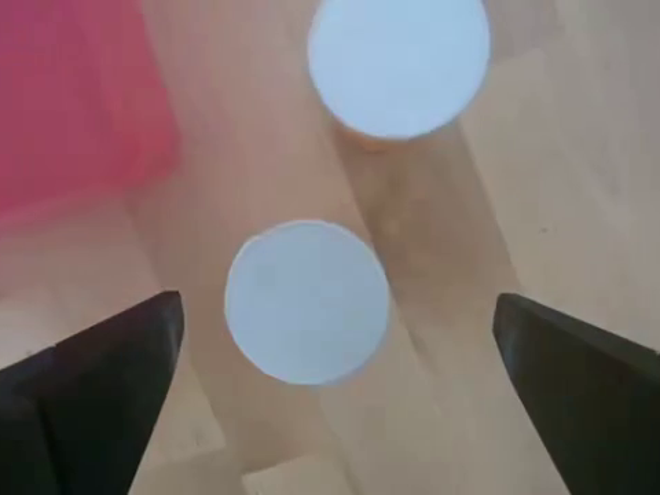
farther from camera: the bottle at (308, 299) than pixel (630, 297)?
no

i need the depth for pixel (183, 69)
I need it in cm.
18.2

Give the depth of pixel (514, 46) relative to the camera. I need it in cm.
17.3

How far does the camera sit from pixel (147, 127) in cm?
18.6

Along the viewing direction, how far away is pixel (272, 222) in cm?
18.6

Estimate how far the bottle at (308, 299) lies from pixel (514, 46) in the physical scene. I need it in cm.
12.9

